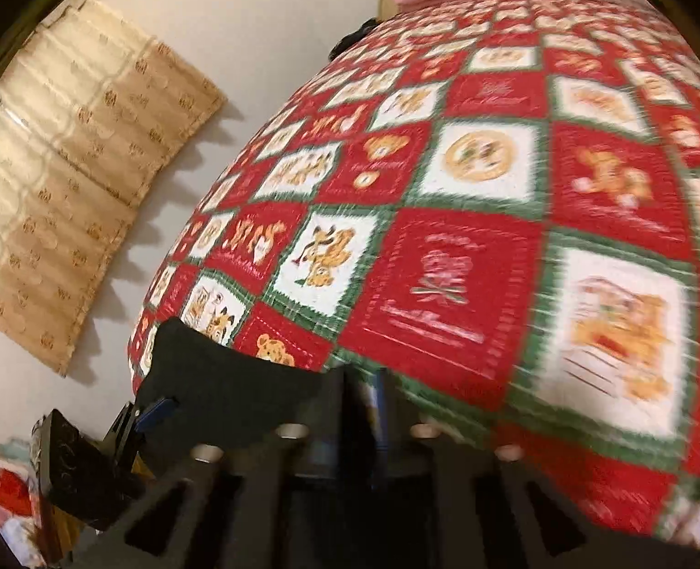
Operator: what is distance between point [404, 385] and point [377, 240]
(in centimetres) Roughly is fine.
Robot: 8
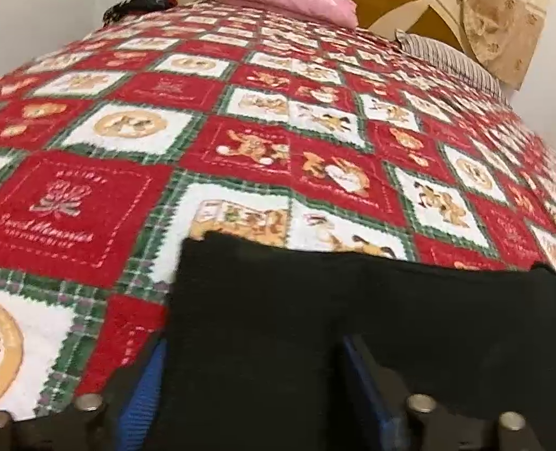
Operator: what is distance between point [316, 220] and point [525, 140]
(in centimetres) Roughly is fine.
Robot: 88
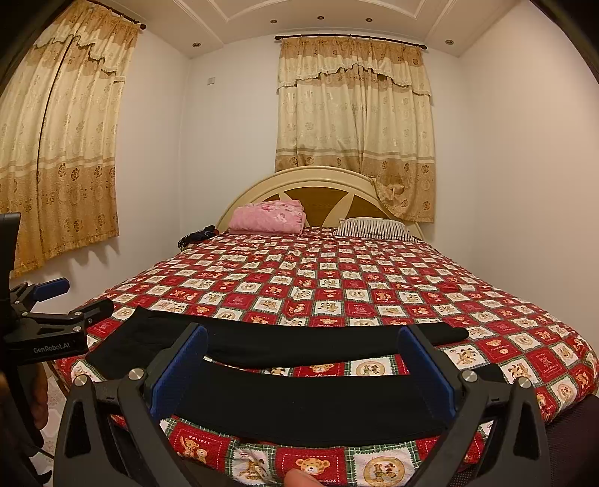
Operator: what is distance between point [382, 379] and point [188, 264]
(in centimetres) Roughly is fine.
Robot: 101
